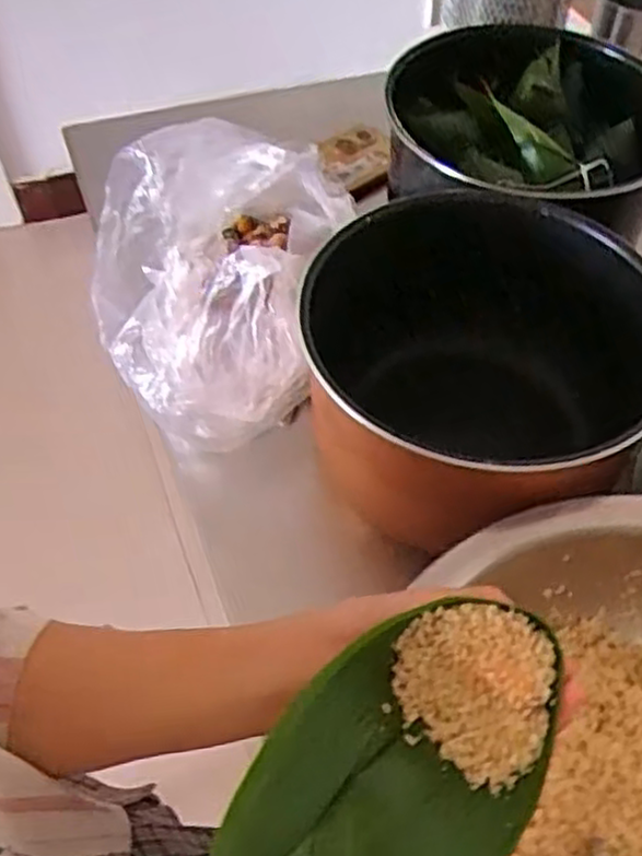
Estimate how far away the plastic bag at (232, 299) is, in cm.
60.6
